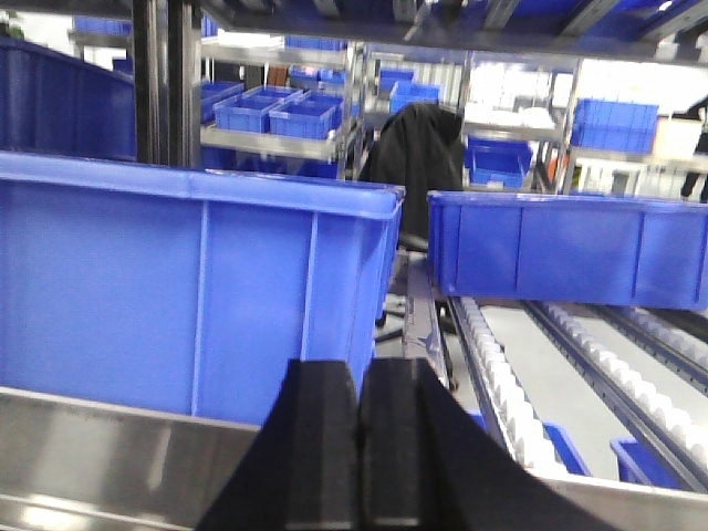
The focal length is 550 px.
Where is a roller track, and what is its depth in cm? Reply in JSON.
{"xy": [502, 382], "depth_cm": 53.9}
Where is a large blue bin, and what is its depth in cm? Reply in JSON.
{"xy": [189, 288], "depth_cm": 33.6}
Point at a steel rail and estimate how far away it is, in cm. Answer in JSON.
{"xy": [100, 465], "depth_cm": 35.5}
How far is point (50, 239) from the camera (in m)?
0.335
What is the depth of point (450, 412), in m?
0.095
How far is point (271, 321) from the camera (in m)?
0.337
